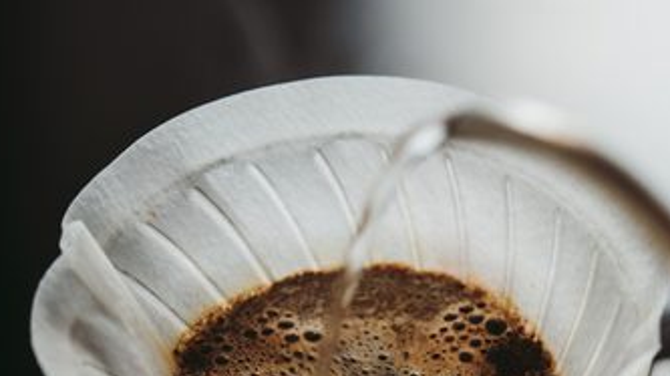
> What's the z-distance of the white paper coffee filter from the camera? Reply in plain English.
The camera's distance to the white paper coffee filter comes out to 47.9 centimetres.
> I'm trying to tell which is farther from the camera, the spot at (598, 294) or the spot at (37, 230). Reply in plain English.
Given the spot at (598, 294) and the spot at (37, 230), the farther one from the lens is the spot at (37, 230).
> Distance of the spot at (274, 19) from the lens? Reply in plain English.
The spot at (274, 19) sits 72.3 centimetres from the camera.
